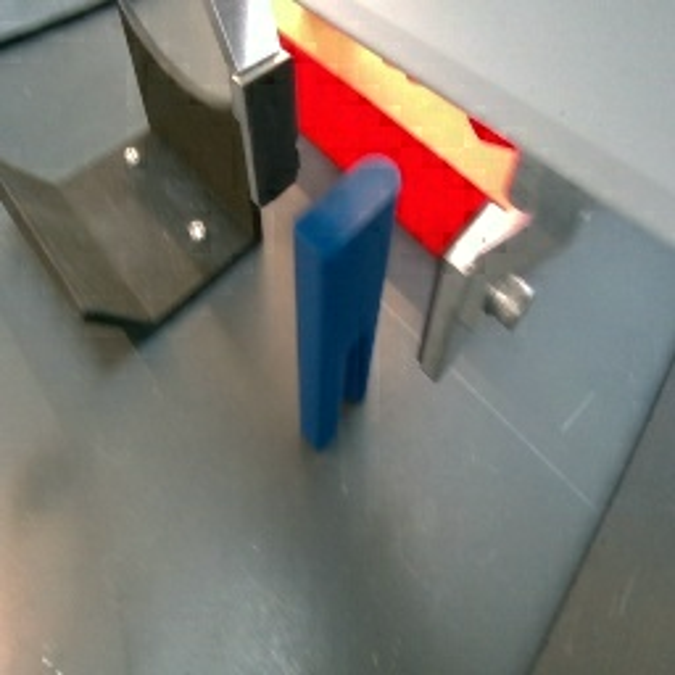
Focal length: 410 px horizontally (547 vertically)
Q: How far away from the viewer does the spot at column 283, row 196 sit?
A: around 10.9 in
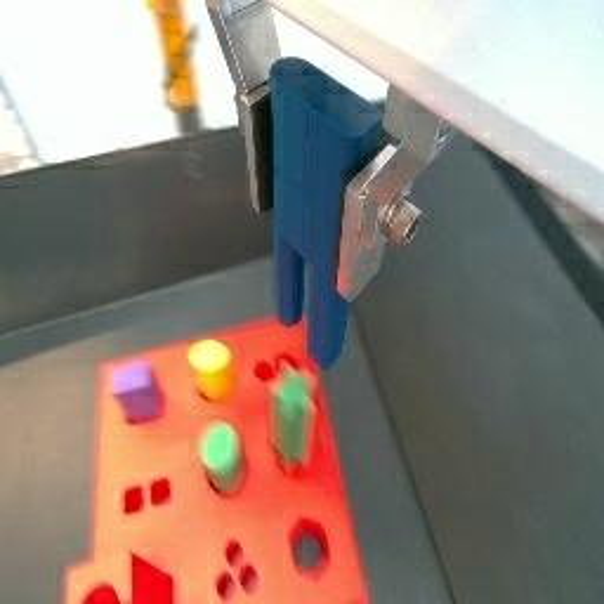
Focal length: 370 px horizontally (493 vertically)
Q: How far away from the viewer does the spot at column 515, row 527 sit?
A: around 12.8 in
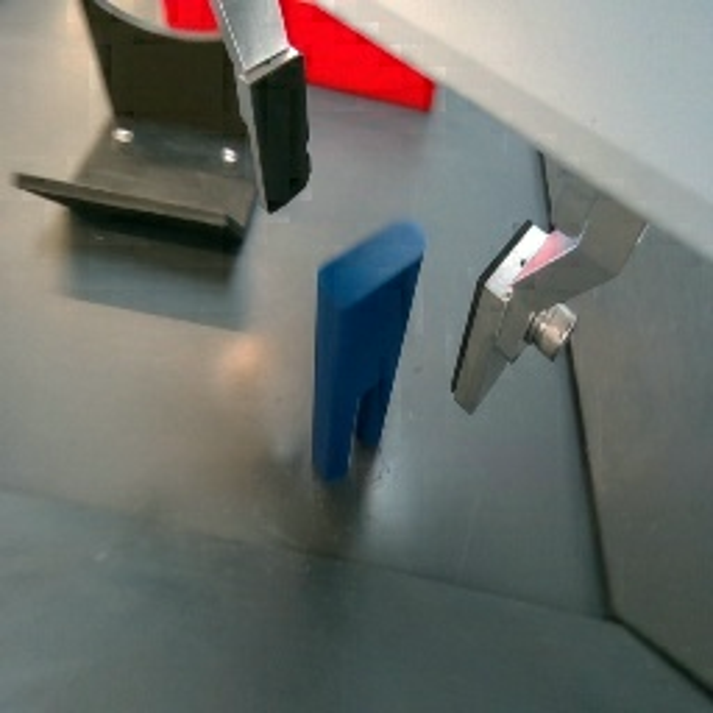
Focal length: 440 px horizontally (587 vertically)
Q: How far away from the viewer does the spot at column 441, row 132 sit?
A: around 13.9 in
